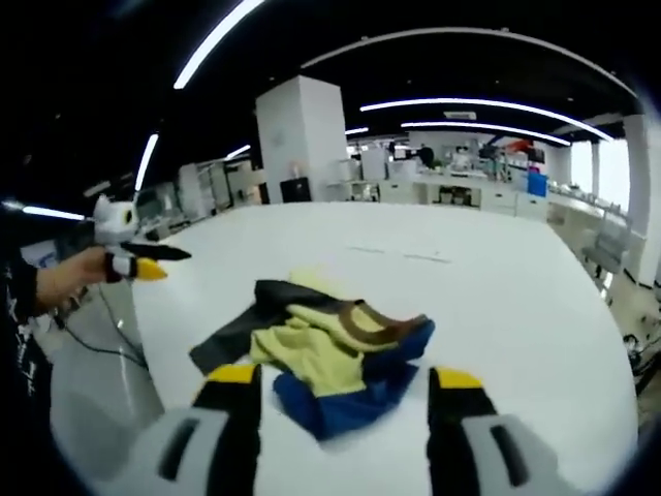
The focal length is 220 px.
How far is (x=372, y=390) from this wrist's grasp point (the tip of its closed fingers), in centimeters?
11.3

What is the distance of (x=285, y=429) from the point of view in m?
0.18

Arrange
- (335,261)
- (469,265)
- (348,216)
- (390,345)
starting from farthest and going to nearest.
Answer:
(348,216) > (335,261) > (469,265) > (390,345)

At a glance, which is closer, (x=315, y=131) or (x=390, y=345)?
(x=390, y=345)

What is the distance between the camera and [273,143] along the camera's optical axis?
9.391 feet

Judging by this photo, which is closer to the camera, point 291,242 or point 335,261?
point 335,261

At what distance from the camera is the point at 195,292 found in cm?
47.7

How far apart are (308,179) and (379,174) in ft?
3.29

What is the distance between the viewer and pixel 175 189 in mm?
4295

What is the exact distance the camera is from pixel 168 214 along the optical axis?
14.066 ft

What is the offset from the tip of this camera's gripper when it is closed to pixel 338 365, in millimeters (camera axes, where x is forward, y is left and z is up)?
(111, 15, -63)

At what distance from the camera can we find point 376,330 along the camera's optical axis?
268 mm

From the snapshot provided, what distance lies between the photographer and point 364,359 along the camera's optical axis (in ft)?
0.78

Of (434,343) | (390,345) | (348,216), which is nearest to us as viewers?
(390,345)

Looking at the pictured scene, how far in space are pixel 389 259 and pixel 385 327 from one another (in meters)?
0.27

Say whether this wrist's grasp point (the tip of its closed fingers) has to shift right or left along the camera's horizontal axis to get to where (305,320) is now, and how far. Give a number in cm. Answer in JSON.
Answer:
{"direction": "left", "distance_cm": 6.2}

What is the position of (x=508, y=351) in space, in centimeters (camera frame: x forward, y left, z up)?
(21.5, -23.0, -11.8)

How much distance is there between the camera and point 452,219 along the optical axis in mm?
759

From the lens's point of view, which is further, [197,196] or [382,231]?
[197,196]

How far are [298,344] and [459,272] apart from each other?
0.36 meters

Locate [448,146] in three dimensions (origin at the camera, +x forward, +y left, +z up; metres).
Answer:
(4.645, -2.874, 3.195)

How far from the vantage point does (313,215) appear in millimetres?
1025

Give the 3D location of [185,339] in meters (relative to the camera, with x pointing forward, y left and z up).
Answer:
(0.320, 0.298, -0.141)

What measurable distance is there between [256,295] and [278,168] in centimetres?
317.2

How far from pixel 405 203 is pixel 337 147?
157.4 centimetres

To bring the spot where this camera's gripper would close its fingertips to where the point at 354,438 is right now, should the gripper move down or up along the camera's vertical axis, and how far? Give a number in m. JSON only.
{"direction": "down", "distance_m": 0.116}

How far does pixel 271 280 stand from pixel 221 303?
15.9 cm
